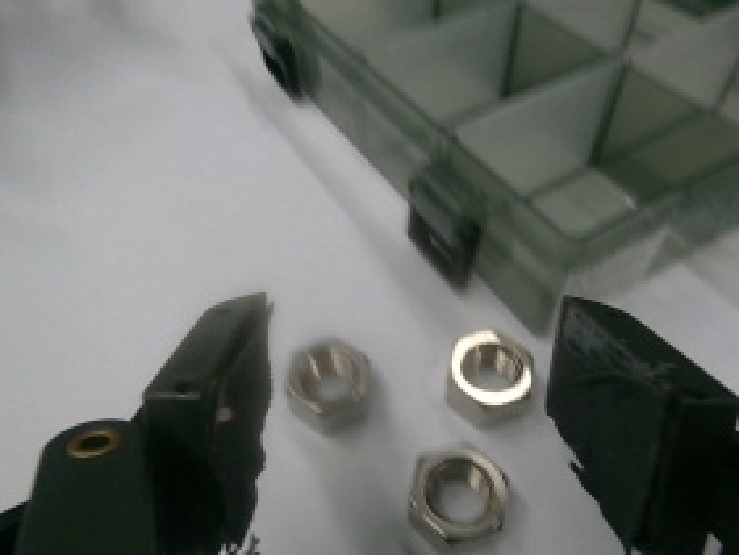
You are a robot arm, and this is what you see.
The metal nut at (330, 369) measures 0.8 in across.
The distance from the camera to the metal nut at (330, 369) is 6.0 in.
